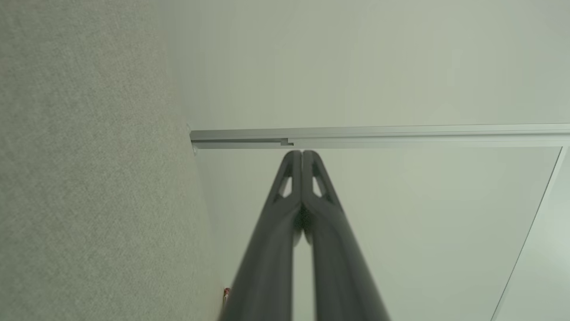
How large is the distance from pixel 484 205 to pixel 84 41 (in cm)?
101.1

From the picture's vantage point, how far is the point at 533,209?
83.7 centimetres

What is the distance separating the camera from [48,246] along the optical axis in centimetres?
18.8

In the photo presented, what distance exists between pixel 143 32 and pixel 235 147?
489 millimetres

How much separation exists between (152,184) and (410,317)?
1.14 m

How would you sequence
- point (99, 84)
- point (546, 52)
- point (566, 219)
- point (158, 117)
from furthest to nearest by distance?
point (566, 219)
point (546, 52)
point (158, 117)
point (99, 84)

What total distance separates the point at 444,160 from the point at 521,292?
2.503ft

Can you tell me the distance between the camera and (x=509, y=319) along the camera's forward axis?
109.4cm

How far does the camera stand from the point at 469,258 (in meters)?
0.96

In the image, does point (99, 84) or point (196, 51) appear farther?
point (196, 51)

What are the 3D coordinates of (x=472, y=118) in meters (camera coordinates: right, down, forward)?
(0.481, -0.107, 0.690)

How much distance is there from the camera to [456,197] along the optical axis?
82.9cm

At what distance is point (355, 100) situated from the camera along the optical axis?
68.5 cm

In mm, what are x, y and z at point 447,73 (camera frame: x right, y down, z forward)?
(386, -206, 637)

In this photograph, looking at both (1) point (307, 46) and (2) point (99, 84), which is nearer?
(2) point (99, 84)

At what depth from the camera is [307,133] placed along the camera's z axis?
29.13 inches

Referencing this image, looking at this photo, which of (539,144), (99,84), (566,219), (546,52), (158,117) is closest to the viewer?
(99,84)

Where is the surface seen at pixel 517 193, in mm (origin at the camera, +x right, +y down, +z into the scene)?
(701, 101, 808)

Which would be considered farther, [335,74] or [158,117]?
[335,74]

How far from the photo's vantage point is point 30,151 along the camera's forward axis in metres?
0.17

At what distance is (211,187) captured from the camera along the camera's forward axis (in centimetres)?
85.5

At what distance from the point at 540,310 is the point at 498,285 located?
29.3 centimetres

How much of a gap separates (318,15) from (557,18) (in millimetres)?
540
